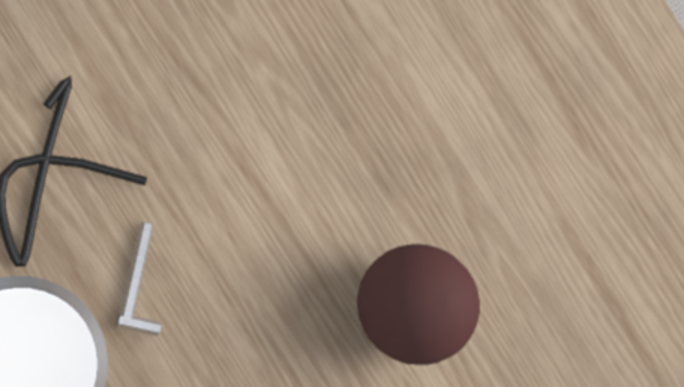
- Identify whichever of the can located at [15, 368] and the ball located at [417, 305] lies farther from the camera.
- The ball.
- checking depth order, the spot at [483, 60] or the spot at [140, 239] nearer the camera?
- The spot at [140, 239].
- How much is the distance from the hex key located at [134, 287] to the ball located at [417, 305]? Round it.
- 12 centimeters.
